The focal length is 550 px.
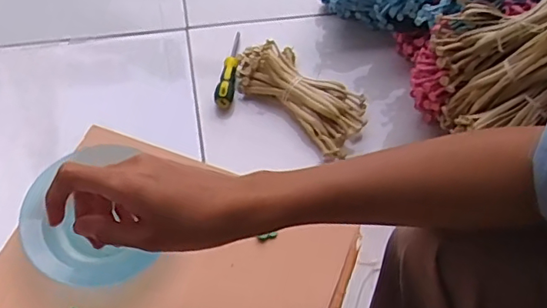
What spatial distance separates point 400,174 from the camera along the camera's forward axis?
1.163ft

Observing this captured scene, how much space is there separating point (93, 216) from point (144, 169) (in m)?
0.050

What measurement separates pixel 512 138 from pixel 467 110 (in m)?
0.403

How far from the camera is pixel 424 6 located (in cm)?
81.3

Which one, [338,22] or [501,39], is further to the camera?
[338,22]

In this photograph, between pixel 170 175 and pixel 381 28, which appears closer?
pixel 170 175

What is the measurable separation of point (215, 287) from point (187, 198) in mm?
147

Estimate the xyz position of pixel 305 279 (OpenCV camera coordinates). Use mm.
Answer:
(27, 106, 463)

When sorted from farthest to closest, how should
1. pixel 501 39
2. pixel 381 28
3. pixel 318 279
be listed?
pixel 381 28 > pixel 501 39 > pixel 318 279

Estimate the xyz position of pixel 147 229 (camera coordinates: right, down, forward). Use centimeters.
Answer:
(-7.7, 4.6, 33.6)

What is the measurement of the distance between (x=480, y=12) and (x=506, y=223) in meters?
0.444

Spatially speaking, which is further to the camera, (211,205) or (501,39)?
(501,39)

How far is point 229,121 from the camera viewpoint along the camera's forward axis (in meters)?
0.839

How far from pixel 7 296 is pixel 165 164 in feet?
0.662

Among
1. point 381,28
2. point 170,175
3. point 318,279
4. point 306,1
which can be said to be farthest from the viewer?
point 306,1

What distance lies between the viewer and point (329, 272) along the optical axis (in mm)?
462

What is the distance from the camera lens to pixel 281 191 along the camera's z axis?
35.2 centimetres

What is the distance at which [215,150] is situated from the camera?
82.6 centimetres

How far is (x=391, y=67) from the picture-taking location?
0.971 metres

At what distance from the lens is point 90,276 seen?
444 mm

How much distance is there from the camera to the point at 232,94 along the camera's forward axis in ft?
2.815

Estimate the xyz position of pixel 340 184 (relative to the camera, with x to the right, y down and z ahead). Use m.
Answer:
(0.043, 0.020, 0.351)

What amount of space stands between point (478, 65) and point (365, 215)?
456 millimetres
